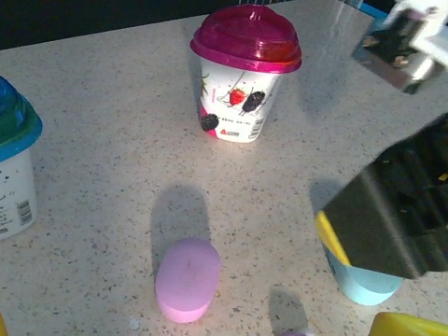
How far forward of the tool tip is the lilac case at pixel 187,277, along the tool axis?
Approx. 12.5 cm
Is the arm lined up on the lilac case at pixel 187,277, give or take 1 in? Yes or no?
No
